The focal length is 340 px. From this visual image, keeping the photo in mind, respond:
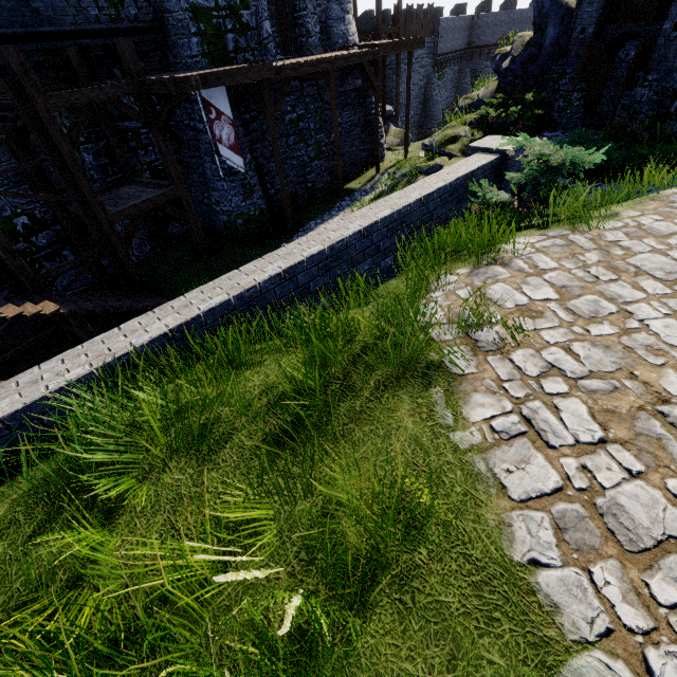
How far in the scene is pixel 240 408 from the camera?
2.54 metres

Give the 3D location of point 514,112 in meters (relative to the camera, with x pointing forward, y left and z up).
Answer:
(13.19, -6.86, 8.80)

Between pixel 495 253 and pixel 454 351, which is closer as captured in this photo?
pixel 454 351

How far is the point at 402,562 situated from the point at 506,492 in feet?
2.39

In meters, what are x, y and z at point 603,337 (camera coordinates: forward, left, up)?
(2.81, -2.20, 0.00)

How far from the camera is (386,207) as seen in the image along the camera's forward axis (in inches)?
214

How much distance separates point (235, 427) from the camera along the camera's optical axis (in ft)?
8.24

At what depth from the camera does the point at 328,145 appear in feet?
61.2

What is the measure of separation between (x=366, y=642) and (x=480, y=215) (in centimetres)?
572

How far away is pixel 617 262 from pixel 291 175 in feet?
53.0

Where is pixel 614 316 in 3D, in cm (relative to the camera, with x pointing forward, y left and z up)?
(300, -244, 19)

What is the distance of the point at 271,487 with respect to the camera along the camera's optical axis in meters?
2.21

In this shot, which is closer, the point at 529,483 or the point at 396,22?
the point at 529,483

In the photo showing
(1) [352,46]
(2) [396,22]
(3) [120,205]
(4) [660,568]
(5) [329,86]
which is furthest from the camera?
(2) [396,22]

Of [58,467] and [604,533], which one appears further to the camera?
[58,467]

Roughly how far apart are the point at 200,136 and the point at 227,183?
2.06 metres

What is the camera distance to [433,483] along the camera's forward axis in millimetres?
2049

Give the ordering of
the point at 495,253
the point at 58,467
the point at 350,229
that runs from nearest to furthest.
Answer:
the point at 58,467 < the point at 495,253 < the point at 350,229

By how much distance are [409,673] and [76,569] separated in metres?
1.86

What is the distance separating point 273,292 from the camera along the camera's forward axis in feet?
14.1

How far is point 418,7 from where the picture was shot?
28.1m

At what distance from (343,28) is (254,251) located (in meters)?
13.0

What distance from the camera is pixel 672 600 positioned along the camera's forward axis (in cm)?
156
